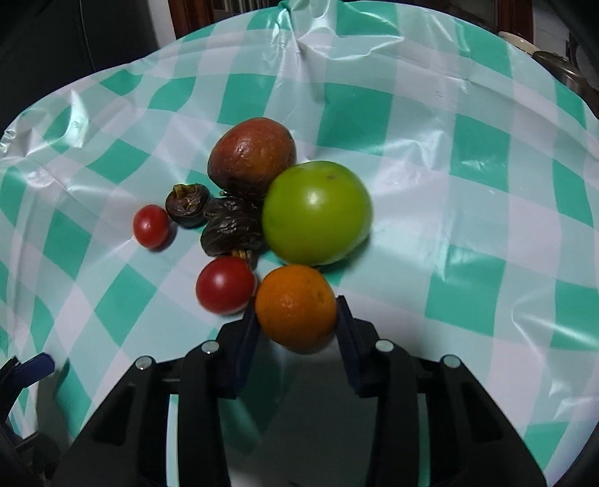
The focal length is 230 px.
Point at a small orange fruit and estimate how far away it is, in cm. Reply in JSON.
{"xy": [296, 307], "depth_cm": 9.7}
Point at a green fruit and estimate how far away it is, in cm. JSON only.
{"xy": [318, 212], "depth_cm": 11.0}
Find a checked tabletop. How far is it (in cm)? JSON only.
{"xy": [487, 157], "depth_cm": 12.8}
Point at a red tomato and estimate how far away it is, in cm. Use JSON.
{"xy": [225, 285], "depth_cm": 11.5}
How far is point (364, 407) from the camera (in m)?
0.09
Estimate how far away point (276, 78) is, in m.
0.17
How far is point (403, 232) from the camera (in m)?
0.15
